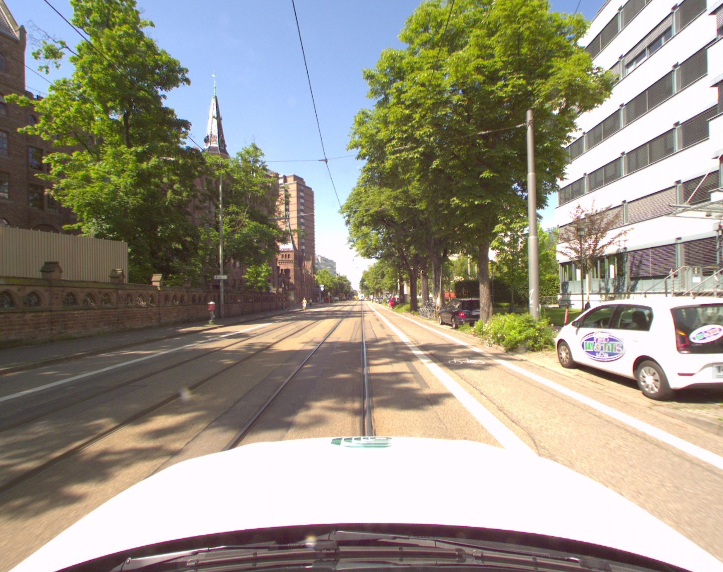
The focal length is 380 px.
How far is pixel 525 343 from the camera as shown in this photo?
410 inches

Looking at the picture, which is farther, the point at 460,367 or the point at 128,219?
the point at 128,219

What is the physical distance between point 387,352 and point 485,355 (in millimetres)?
2513

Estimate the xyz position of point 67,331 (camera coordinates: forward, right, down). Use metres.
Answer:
(13.82, -10.98, 1.70)

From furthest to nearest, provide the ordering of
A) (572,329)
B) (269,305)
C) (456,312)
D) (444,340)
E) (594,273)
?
(269,305) → (594,273) → (456,312) → (444,340) → (572,329)

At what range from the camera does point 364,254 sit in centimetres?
3924

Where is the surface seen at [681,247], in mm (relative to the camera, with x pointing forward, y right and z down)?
(20364, 17051, -1989)

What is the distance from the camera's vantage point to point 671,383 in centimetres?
532

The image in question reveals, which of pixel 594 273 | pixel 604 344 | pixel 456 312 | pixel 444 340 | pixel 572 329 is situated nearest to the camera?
pixel 604 344

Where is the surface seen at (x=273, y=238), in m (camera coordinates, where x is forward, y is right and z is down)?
(38.98, -9.21, -4.80)

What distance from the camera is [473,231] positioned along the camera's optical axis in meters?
14.9

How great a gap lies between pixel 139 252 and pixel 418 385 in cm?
2156

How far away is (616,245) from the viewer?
25281 millimetres

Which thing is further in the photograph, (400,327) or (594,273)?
(594,273)

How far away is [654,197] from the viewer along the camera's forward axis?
2211cm

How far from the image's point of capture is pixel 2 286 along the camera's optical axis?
11.4 meters

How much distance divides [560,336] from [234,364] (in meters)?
7.41

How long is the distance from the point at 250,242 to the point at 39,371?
26.0 metres

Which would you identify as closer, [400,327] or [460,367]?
[460,367]

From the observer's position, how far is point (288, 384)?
672 centimetres

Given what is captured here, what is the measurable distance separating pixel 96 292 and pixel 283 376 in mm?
12598

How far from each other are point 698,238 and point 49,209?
49.5 m

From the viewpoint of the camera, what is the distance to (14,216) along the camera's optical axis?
31.2m
